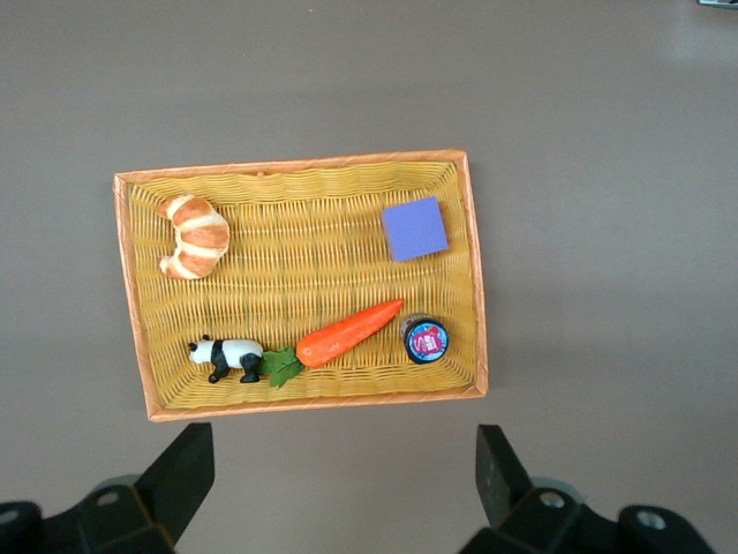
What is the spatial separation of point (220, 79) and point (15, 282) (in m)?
0.362

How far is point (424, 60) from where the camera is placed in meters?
0.553

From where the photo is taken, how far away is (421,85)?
0.555 m

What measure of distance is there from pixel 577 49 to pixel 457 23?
155mm

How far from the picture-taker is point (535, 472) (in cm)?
58.9

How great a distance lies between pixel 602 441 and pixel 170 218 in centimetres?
61.6

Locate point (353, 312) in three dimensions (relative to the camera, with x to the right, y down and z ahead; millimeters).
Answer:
(-24, 38, 567)

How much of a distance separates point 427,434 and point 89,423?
435mm

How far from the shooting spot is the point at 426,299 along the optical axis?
0.564 m

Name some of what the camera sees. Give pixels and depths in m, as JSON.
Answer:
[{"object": "croissant", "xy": [195, 236], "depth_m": 0.508}, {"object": "orange-yellow tray", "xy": [137, 300], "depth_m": 0.508}]

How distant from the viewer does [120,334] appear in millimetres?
563

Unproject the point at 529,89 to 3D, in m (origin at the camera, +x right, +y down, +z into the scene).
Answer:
(0.198, -0.242, 0.559)

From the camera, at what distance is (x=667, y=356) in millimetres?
585

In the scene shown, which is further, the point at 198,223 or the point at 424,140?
the point at 424,140

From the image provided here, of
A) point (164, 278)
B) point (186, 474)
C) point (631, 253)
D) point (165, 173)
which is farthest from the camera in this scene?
point (631, 253)

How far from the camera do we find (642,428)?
59.0 cm

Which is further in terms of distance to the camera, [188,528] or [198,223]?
[188,528]

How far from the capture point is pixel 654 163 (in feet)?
1.866
